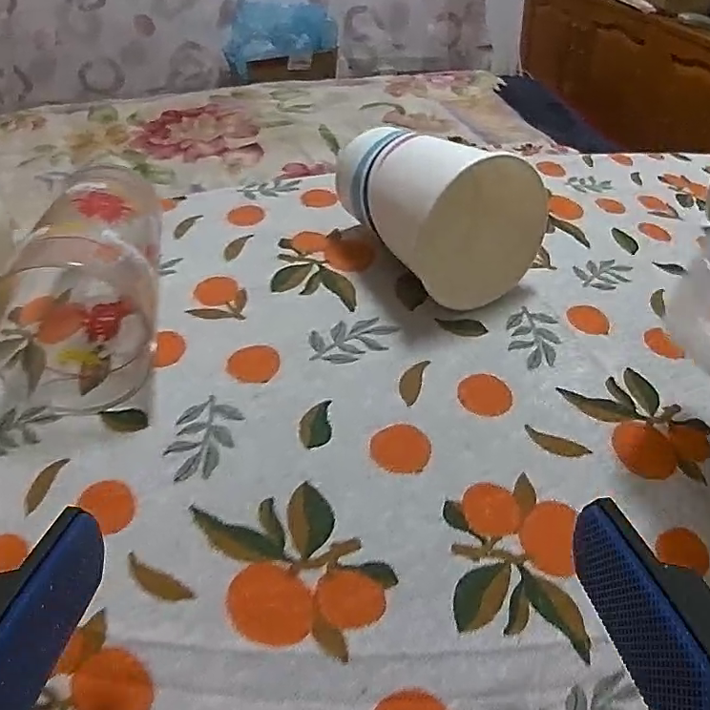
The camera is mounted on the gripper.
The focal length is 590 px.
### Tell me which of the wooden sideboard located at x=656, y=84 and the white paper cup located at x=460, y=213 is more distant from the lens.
The wooden sideboard

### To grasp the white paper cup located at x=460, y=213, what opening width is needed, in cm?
About 5.8 centimetres

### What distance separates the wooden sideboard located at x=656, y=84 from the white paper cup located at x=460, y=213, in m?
About 1.688 metres

